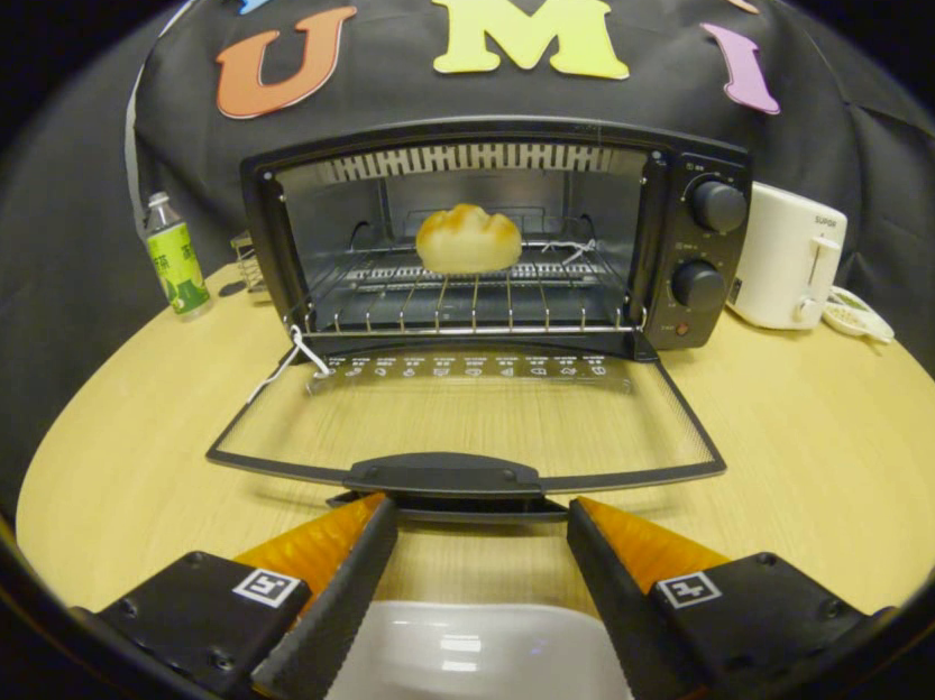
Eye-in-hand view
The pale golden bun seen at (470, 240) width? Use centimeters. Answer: 7 centimeters
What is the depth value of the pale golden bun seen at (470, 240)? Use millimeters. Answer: 226 millimeters
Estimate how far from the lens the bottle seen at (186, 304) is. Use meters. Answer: 0.34 meters
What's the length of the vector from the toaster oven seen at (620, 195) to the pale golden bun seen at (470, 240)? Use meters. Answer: 0.11 meters
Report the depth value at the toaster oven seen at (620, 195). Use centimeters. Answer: 22 centimeters
